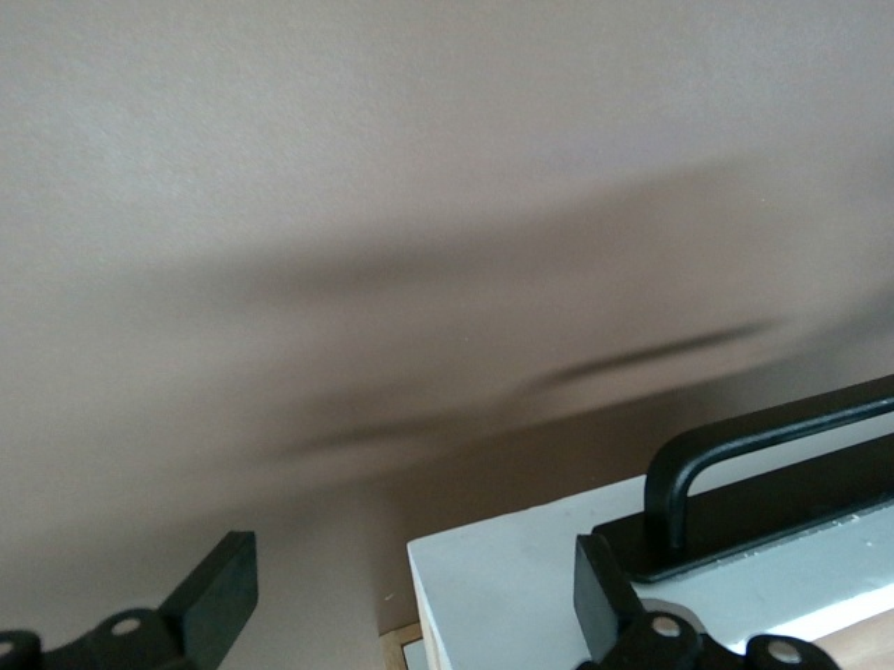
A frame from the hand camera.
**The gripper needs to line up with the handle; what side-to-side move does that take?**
My estimate is 87 mm to the right.

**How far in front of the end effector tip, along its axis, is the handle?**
About 8 mm along the axis.

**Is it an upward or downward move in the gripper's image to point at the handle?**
Go up to aim at the handle.

